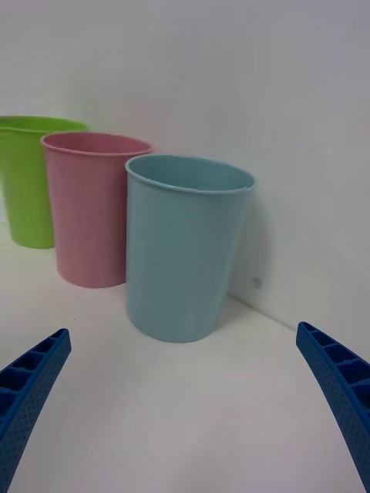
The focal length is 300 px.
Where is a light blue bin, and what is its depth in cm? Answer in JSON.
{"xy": [184, 232], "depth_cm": 33.9}
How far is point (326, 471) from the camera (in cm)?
29.2
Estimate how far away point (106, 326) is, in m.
0.427
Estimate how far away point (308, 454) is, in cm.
30.4
